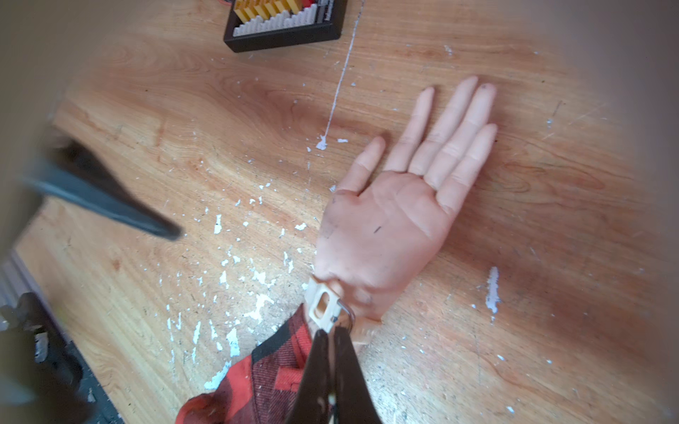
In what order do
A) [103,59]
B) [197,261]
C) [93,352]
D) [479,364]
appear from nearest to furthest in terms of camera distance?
[479,364]
[197,261]
[93,352]
[103,59]

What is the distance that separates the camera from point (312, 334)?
14.2 centimetres

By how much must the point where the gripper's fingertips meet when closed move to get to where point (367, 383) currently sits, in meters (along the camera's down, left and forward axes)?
(0.074, -0.026, 0.085)

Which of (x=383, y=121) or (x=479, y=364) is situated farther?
(x=383, y=121)

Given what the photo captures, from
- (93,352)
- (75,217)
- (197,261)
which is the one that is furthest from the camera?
(75,217)

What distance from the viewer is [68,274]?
35.2cm

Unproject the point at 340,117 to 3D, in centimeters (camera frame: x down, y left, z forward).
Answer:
(-8.0, -0.8, 22.7)

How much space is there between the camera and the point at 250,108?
272mm

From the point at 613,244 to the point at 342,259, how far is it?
165 millimetres

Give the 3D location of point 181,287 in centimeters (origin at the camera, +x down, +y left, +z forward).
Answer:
(8.4, 16.7, 26.5)

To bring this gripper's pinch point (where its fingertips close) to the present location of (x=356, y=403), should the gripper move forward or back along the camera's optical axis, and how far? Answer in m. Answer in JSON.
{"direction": "back", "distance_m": 0.034}

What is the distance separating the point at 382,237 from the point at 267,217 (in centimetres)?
12.6

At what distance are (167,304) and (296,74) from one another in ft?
0.916

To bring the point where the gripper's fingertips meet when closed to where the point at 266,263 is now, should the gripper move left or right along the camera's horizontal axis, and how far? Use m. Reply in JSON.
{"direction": "left", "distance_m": 0.064}

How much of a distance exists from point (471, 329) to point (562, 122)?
14.6cm

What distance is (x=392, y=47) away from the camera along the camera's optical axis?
219 mm

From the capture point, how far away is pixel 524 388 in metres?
0.147

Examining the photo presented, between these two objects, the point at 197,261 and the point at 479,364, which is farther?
the point at 197,261

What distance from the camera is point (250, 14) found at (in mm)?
267

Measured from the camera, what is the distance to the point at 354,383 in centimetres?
6.7

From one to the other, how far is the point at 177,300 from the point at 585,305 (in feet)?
1.148

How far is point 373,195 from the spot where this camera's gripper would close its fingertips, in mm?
104

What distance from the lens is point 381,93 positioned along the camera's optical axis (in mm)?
216

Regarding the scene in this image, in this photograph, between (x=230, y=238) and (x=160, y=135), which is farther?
(x=160, y=135)

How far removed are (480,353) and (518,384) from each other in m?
0.024

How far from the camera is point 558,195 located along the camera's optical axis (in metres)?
0.157

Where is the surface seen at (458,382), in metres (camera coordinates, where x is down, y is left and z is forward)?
(0.110, -0.085, 0.160)
